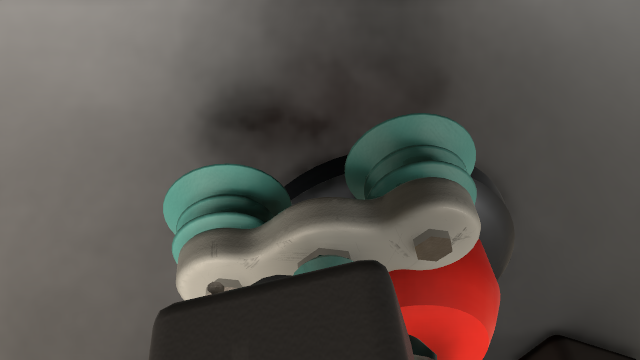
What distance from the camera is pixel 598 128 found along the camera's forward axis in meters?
0.189

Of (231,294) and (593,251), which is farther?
(593,251)

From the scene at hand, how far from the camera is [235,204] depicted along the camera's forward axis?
0.144 m

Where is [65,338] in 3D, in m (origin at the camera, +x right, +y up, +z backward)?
(-0.097, -0.061, -0.233)

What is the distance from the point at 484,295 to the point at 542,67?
2.65 inches

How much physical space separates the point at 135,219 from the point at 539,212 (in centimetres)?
13.7

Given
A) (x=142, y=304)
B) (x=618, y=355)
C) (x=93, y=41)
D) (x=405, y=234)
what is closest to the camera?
(x=405, y=234)

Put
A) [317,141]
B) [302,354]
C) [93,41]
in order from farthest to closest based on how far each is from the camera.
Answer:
[317,141] > [93,41] > [302,354]

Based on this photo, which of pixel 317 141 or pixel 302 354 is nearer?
pixel 302 354

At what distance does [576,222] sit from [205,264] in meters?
0.144

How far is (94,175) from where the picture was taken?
0.592 ft

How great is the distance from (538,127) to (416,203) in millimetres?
77

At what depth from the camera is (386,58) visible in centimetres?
16.4

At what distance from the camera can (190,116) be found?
0.170 m

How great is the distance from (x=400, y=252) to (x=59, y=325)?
0.152 metres

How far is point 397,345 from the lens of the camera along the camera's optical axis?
0.068 metres

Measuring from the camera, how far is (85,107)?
0.540ft

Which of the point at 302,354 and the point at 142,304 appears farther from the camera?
the point at 142,304

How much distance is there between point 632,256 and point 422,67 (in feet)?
0.425

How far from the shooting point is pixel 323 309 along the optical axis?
7.2 cm

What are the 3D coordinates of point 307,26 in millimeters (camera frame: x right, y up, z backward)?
(-3, 39, -155)

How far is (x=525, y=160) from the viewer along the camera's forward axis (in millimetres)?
195

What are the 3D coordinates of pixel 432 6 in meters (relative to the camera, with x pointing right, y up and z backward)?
(0.029, 0.044, -0.155)
